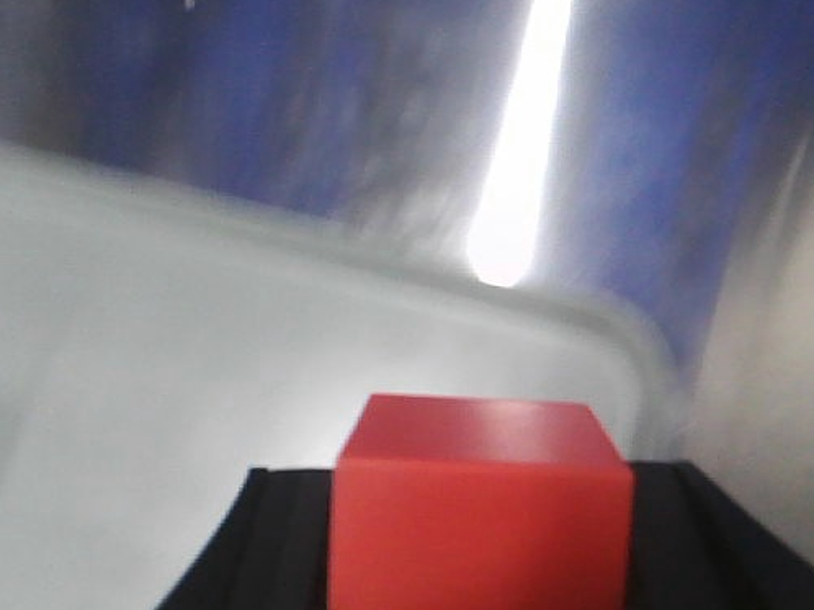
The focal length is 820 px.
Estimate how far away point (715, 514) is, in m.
0.10
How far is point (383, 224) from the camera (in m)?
0.30
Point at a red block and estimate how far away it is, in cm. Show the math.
Location: (481, 512)
Edge pixels: (331, 556), (626, 569)
Size in pixels = √((626 - 331)² + (569 - 556)²) = 295 px
Actual size ≈ 3.2 cm
Distance from the camera = focal length × actual size / size in pixels = 820 × 3.2 / 295 = 8.9 cm
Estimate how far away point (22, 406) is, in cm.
29.7
